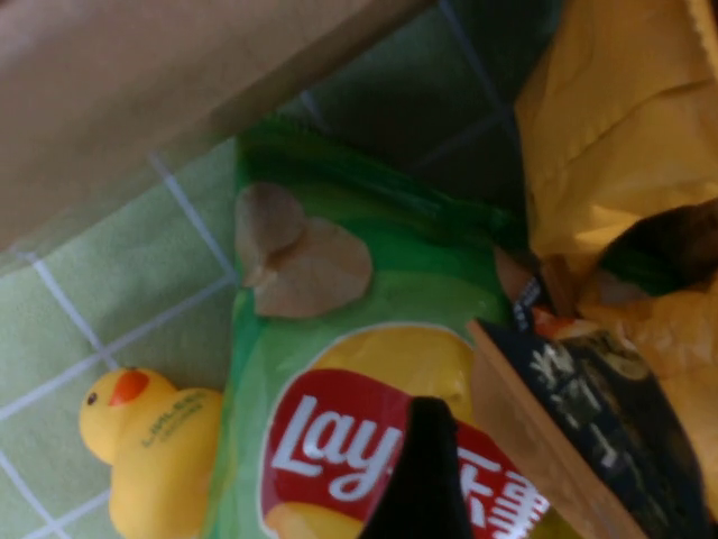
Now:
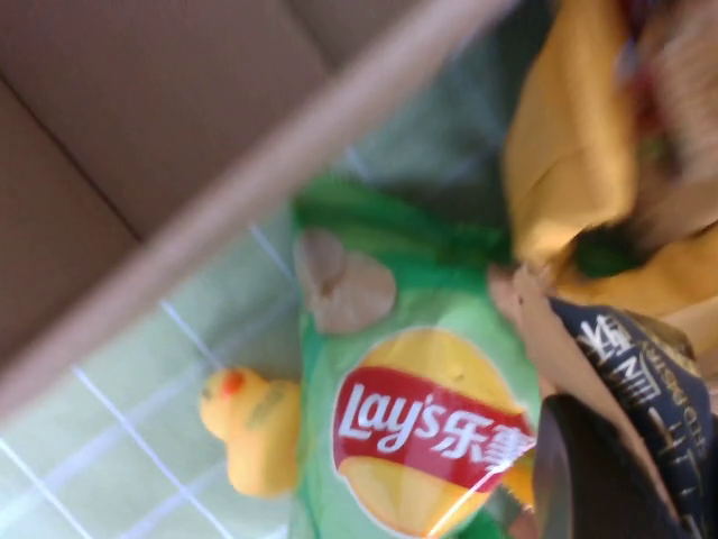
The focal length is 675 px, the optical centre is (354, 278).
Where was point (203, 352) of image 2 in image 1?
[94, 345]
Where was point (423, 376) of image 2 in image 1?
[403, 392]
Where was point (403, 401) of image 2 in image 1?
[372, 425]
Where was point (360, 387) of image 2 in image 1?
[311, 400]
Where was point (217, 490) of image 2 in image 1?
[96, 530]
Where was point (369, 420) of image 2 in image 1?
[320, 449]
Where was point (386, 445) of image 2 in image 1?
[343, 489]
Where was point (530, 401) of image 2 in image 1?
hidden
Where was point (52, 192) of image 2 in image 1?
out of view
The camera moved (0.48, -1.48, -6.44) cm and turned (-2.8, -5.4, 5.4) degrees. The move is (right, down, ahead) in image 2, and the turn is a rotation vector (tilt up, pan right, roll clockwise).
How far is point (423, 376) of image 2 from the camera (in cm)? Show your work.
Match in image 1: (403, 392)
Lens distortion: small
Corrected for the turn = (403, 392) rotated by (2.8, 5.4, -5.4) degrees = (476, 351)
Shift in x = 476 - 423 = 53 px
Pixels from centre = 476 - 354 = 122 px
Depth = (focal length * move right - pixels from centre * move ahead) / shift = (675 * 0.48 - 122 * (-6.44)) / 53 = (324 - (-785.68)) / 53 = 1109.68 / 53 = 20.9 cm
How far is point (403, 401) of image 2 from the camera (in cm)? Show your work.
Match in image 1: (372, 425)
Lens distortion: small
Corrected for the turn = (372, 425) rotated by (2.8, 5.4, -5.4) degrees = (448, 386)
Shift in x = 448 - 403 = 45 px
Pixels from centre = 448 - 354 = 94 px
Depth = (focal length * move right - pixels from centre * move ahead) / shift = (675 * 0.48 - 94 * (-6.44)) / 45 = (324 - (-605.36)) / 45 = 929.36 / 45 = 20.7 cm
